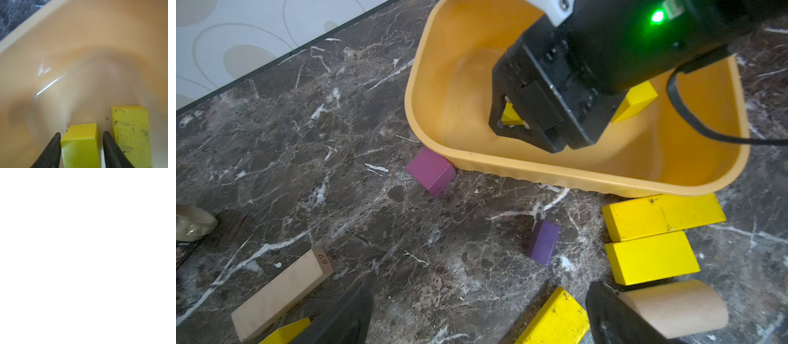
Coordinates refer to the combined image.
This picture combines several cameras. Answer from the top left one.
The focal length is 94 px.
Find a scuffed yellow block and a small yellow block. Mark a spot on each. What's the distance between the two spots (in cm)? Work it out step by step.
Scuffed yellow block: at (131, 130), depth: about 8.4 cm
Small yellow block: at (80, 145), depth: about 7.6 cm
Difference across the image: about 4.6 cm
Depth difference = 8.4 - 7.6 = 0.8 cm
Distance = sqrt(difference across the image^2 + depth difference^2) = sqrt(4.6^2 + 0.8^2) = 4.7 cm
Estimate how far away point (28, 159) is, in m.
0.097
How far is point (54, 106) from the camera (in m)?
0.113
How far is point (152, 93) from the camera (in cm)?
9.0
